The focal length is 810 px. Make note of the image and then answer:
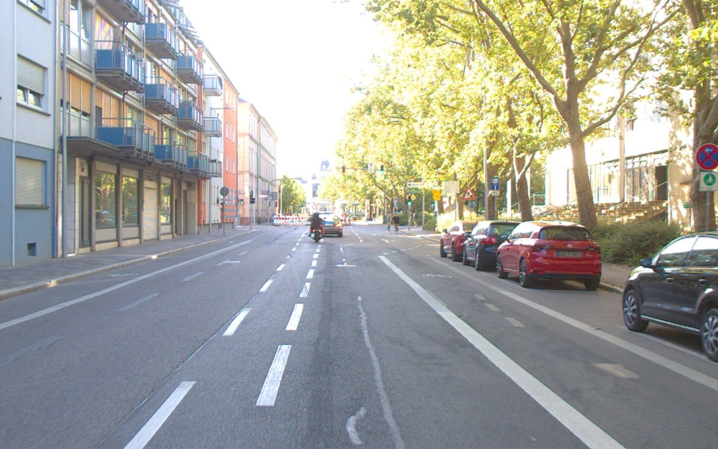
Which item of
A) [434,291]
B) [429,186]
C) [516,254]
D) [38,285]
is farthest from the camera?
[429,186]

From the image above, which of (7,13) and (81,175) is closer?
(7,13)

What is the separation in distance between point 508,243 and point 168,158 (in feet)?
72.7

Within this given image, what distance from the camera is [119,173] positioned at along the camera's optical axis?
1341 inches

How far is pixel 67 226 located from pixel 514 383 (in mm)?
21446

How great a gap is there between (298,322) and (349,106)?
5183 centimetres

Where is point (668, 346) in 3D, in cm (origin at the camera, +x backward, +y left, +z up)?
(-1027, -392, -147)

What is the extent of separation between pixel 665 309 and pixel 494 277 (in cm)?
1083

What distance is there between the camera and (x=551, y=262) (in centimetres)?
1817

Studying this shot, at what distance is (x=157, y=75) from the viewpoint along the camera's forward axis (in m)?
42.0

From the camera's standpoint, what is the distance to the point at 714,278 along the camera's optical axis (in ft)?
30.9

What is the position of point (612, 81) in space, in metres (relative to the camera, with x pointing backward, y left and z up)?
(-33.43, -10.53, 5.64)

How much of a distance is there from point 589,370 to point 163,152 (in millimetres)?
32618

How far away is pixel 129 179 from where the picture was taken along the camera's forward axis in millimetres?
38032

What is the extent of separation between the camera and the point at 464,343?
996 centimetres

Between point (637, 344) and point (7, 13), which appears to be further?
point (7, 13)

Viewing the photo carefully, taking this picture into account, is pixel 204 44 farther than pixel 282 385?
Yes

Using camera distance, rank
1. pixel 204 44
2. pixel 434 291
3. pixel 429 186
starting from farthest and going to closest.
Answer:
pixel 429 186 > pixel 204 44 > pixel 434 291

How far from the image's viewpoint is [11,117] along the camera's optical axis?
72.6 ft

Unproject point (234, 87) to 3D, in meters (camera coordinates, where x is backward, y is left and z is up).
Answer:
(-72.13, 11.20, 11.73)

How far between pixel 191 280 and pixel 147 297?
3919mm

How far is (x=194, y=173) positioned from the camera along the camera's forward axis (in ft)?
152

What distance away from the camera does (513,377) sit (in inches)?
312
